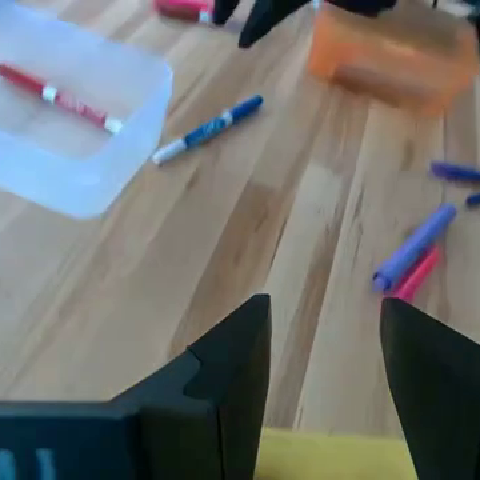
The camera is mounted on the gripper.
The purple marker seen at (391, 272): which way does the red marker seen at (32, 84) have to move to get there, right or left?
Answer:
right
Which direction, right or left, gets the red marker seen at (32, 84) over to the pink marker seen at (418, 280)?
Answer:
right
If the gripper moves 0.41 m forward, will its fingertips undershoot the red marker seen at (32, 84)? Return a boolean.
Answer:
false
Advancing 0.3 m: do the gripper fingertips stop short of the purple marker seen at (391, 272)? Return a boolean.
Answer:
false
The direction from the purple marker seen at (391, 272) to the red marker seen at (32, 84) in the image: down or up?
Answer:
up
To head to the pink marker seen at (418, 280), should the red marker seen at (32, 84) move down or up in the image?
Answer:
down
